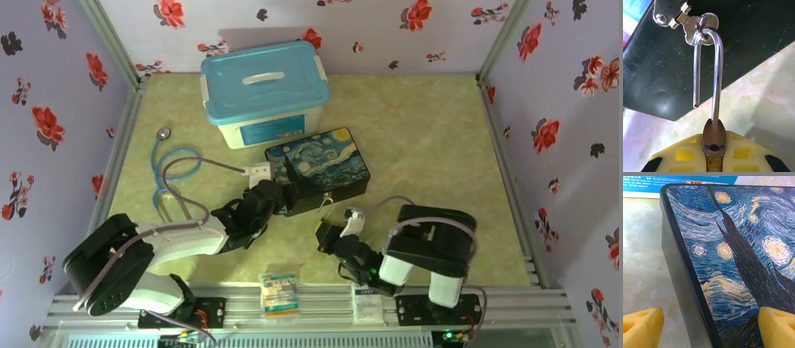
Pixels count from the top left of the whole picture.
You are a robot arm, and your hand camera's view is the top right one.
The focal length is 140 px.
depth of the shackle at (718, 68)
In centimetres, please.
Its depth is about 7.9 centimetres.
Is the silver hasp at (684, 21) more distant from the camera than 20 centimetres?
No.
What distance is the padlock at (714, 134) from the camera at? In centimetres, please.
Estimated at 8.0 centimetres.
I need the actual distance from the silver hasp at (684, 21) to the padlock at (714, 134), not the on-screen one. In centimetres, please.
Roughly 6.8 centimetres in a straight line.
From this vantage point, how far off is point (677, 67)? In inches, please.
Looks like 4.4 inches.
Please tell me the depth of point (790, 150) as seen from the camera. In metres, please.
The camera is 0.076 metres from point (790, 150).
